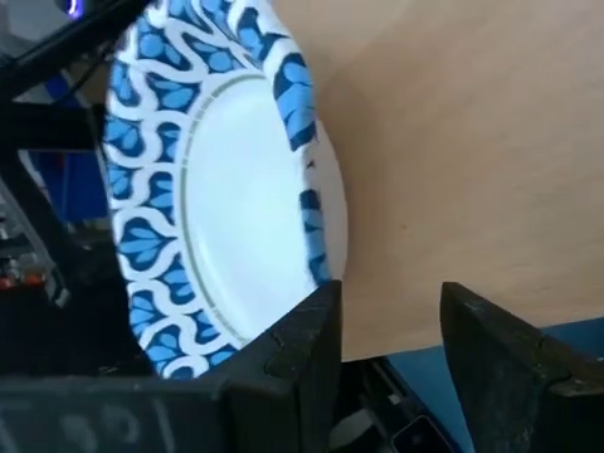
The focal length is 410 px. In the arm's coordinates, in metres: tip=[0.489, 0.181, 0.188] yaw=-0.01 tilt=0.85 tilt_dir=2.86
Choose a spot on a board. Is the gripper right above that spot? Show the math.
Board: at (514, 165)
Going straight down, the gripper lands at: (465, 275)
Offset right in the picture ≈ 0.015 m
Offset up in the picture ≈ 0.035 m
Picture right, in the arm's axes = (cos(yaw), sin(yaw)) = (cos(-0.01), sin(-0.01)) = (1.000, -0.010)
Picture up, in the arm's axes = (-sin(yaw), cos(yaw)) = (0.010, 1.000)
Move = offset right × picture right + offset up × picture up = 0.015 × (1.000, -0.010) + 0.035 × (0.010, 1.000) = (0.015, 0.035) m
Target = tip + move = (0.489, 0.181) + (0.015, 0.035) = (0.504, 0.216) m
Length of the move = √(0.015² + 0.035²) = 0.038 m
Lined up (within 0.02 m)? 0.038 ≥ 0.02, so no
